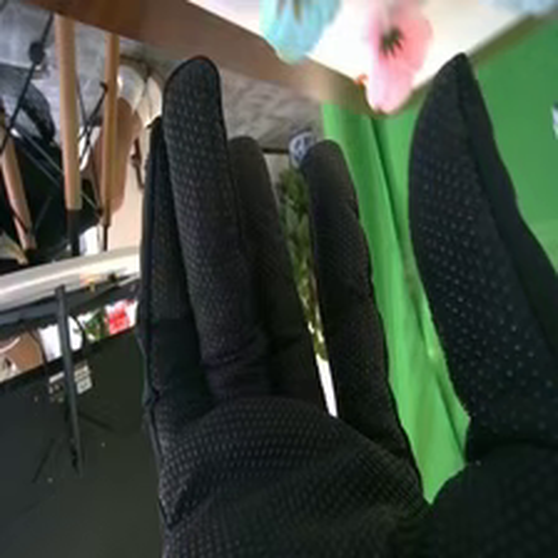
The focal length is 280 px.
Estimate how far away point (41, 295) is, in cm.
56.2
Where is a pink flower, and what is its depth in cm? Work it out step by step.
Position in the image: (399, 36)
Endpoints: (372, 56), (424, 56)
Apparent size = 424 − 372 = 52 px
Real size ≈ 3.0 cm
Depth = focal length × real size ÷ apparent size = 280 × 3.0 ÷ 52 = 16.2 cm
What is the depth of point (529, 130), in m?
0.85
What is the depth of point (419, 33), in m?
0.17
